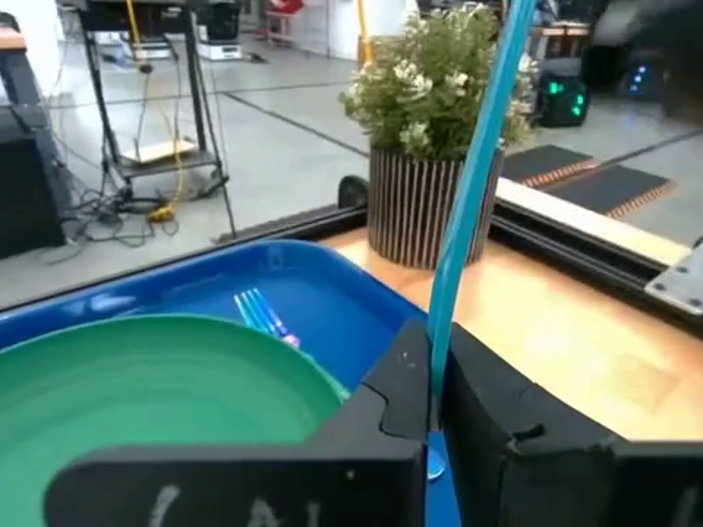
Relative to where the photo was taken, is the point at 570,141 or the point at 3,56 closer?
the point at 3,56

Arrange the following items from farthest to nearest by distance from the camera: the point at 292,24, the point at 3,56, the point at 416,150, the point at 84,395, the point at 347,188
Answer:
the point at 292,24, the point at 3,56, the point at 347,188, the point at 416,150, the point at 84,395

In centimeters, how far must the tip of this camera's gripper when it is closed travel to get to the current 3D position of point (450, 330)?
1.6

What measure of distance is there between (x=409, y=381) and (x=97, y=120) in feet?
12.12

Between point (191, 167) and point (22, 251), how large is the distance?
0.92m

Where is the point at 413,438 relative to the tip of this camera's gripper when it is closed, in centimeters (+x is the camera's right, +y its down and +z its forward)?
(-1.0, 0.2, -5.1)

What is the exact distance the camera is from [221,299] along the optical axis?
424mm

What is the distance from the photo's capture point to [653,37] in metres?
0.16

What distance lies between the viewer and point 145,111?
323.4 cm

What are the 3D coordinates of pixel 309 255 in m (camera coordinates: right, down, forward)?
(-0.039, -0.008, 0.458)

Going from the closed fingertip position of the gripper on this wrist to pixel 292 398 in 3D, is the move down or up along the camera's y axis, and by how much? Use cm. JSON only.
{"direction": "down", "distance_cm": 6.3}

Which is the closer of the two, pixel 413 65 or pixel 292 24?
pixel 413 65

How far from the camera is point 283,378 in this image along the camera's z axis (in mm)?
301

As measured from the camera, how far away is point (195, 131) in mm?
3218

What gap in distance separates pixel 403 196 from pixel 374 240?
0.07 meters

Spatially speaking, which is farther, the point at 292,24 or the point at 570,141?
the point at 292,24

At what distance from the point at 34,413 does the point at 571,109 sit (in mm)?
4531

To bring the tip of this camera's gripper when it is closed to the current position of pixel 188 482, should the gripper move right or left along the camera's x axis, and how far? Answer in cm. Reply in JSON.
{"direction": "left", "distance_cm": 3.0}

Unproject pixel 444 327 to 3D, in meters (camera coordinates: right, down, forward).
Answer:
(0.019, 0.013, 0.093)

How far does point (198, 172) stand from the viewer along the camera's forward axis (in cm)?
289.3

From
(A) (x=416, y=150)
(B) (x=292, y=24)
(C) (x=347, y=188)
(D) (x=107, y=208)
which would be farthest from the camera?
(B) (x=292, y=24)

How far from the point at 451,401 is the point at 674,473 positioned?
52mm

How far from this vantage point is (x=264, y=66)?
5493 millimetres

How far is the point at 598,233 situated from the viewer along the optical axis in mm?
539

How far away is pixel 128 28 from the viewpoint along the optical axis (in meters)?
2.31

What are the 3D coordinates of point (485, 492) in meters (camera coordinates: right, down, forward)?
(0.019, 0.033, 0.067)

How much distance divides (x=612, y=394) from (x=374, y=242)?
10.59 inches
